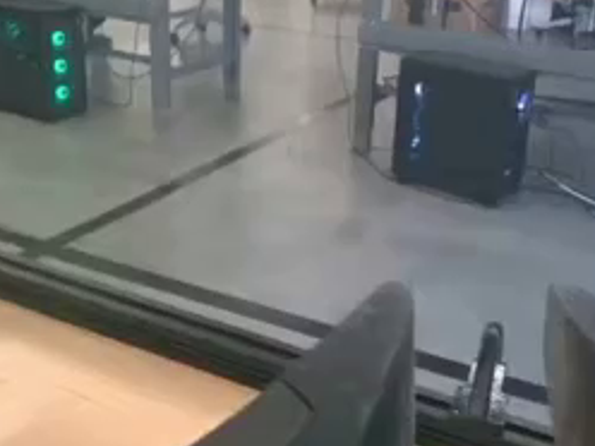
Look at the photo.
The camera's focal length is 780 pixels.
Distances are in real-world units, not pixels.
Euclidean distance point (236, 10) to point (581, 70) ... 1778 millimeters
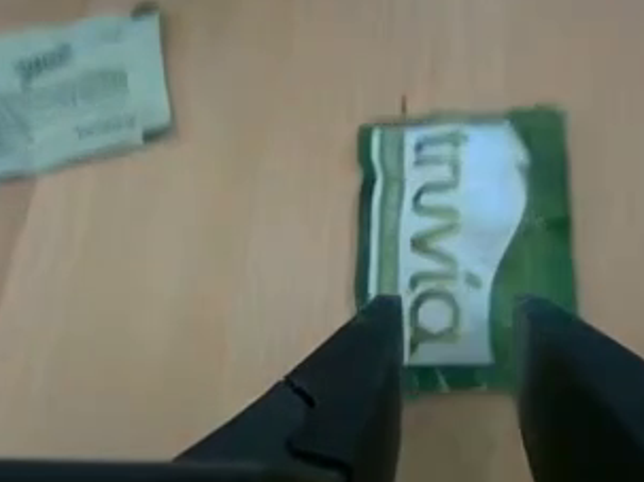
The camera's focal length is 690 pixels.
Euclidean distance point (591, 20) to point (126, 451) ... 118 millimeters
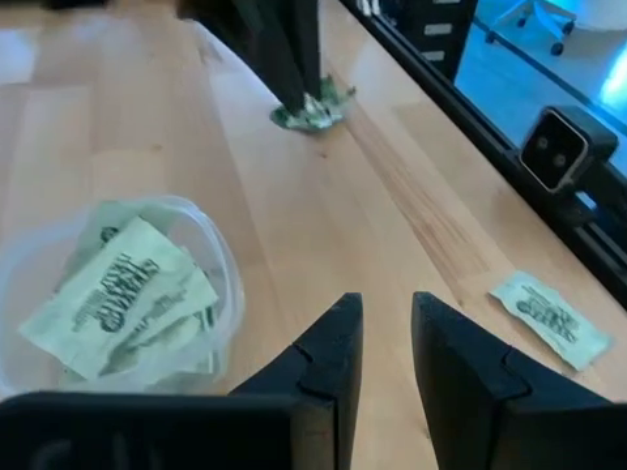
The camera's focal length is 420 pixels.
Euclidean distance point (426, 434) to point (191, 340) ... 108 millimeters
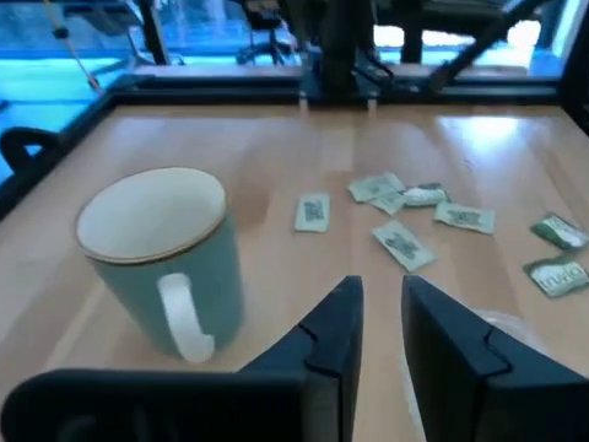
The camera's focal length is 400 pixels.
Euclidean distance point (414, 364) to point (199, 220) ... 188 millimeters
